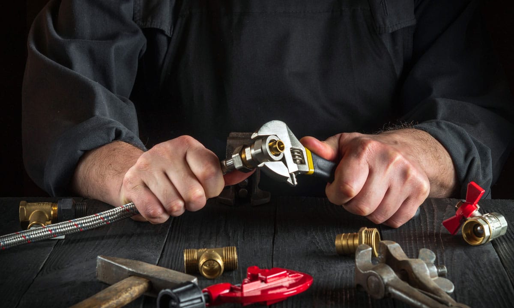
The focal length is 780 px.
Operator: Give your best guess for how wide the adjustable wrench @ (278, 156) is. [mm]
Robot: In reality, the adjustable wrench @ (278, 156) is 54 millimetres wide.
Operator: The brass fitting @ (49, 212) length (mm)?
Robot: In real life, the brass fitting @ (49, 212) is about 70 millimetres long.
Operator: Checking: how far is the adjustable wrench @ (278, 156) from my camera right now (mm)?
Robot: The image puts the adjustable wrench @ (278, 156) at a depth of 722 millimetres.
